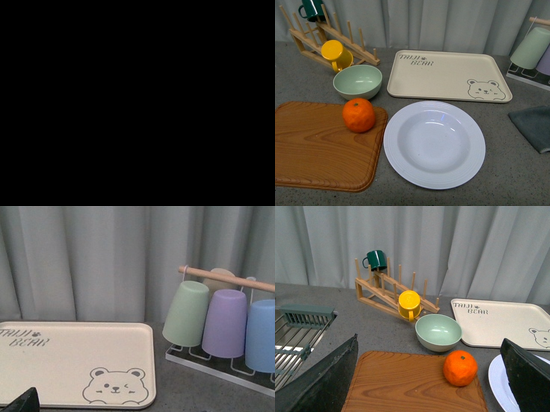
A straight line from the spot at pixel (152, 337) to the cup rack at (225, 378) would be 19 cm long.
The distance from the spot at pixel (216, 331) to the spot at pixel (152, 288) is 26 cm.
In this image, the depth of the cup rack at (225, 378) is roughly 55 cm.
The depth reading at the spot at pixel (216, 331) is 51 cm.
